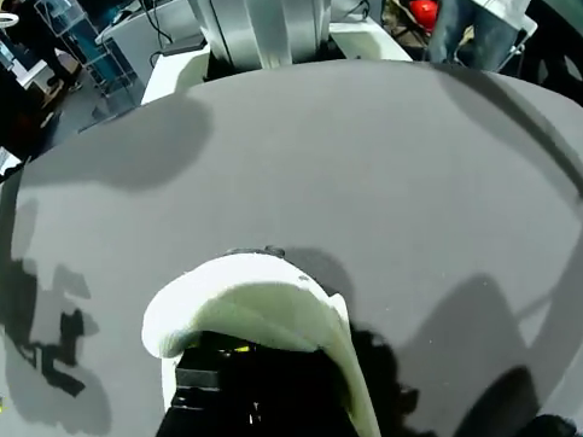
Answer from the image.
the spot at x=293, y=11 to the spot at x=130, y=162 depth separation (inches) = 7.9
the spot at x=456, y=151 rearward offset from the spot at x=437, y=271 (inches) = 1.6
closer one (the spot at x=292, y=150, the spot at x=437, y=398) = spot at x=437, y=398
